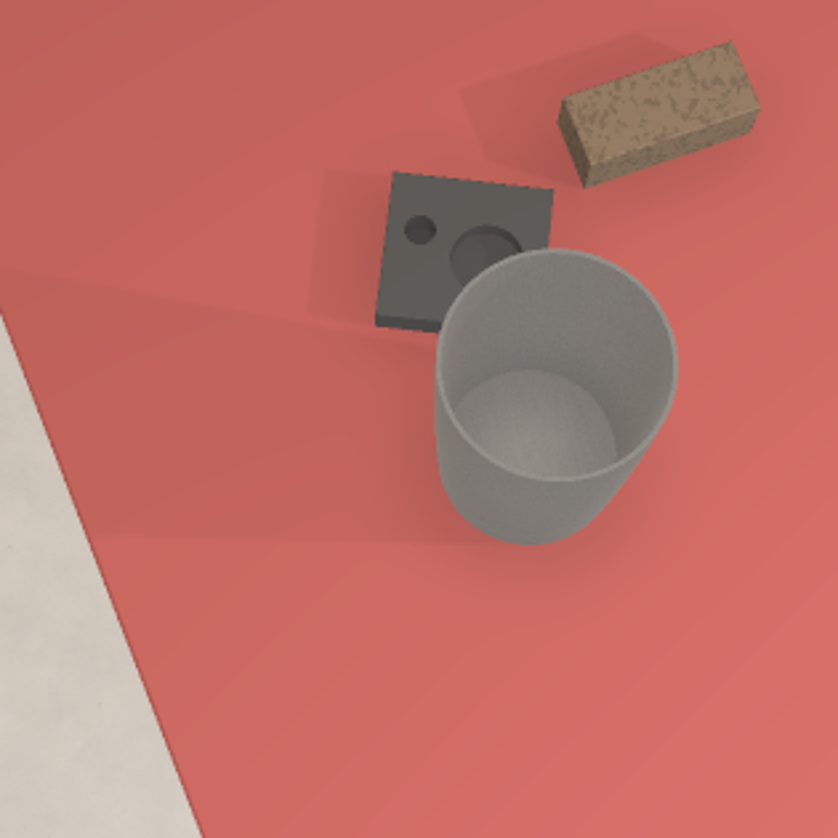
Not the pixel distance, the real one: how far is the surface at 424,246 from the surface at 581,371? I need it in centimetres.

9.8

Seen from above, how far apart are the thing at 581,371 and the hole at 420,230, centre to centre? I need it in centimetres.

12.0

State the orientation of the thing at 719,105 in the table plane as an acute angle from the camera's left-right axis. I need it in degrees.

20

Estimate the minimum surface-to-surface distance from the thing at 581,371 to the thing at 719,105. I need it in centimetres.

9.5

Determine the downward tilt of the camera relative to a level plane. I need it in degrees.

75

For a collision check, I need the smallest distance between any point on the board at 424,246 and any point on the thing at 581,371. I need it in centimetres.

1.2

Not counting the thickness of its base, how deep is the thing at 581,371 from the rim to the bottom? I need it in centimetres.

14.9

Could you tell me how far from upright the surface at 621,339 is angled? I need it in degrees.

1

